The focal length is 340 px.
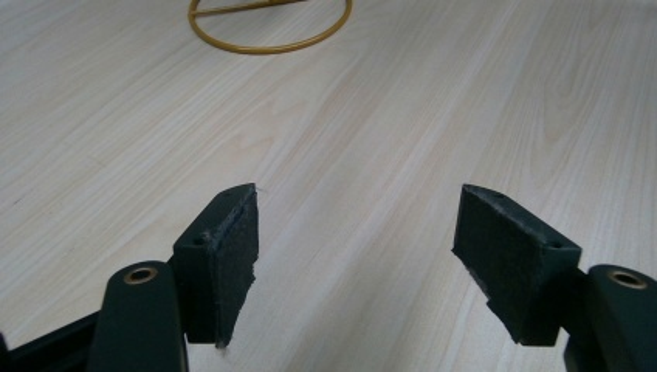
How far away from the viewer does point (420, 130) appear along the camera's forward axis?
0.24m

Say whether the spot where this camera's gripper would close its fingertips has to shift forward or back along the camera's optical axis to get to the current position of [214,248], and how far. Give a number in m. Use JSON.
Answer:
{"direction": "back", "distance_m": 0.043}

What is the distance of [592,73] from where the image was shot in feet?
0.87

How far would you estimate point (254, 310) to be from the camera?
0.17 metres

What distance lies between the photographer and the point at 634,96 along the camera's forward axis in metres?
0.25

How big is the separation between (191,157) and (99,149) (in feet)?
0.22

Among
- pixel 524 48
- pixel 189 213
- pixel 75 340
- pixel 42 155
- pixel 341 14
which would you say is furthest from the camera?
pixel 341 14

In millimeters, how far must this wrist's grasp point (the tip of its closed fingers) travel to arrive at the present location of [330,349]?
89

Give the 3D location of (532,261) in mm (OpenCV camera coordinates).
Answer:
(44, 16, 72)

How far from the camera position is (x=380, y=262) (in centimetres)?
18.6

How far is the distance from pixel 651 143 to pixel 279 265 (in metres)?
0.26

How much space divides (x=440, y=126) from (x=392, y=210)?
0.258 ft

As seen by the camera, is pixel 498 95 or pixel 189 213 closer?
pixel 189 213

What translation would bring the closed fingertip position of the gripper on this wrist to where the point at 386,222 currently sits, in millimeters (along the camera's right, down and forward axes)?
(25, 15, 86)

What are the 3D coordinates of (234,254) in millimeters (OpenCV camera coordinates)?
(-22, 17, 81)

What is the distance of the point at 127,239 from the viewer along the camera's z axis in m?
0.20

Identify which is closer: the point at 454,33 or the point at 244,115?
the point at 244,115

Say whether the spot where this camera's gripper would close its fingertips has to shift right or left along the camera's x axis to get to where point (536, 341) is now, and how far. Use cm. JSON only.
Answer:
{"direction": "right", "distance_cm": 3.6}

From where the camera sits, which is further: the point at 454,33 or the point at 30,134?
the point at 454,33

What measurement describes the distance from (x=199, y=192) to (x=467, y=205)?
0.17m

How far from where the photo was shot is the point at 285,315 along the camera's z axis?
0.17 metres

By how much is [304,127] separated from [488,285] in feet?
0.58

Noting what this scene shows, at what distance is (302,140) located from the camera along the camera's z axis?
23.5cm

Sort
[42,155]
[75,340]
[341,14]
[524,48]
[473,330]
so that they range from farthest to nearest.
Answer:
[341,14] > [524,48] > [42,155] > [473,330] > [75,340]

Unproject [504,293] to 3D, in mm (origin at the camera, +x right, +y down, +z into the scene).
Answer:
(43, 26, 81)

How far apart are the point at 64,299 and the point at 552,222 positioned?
10.91 inches

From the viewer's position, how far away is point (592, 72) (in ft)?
0.88
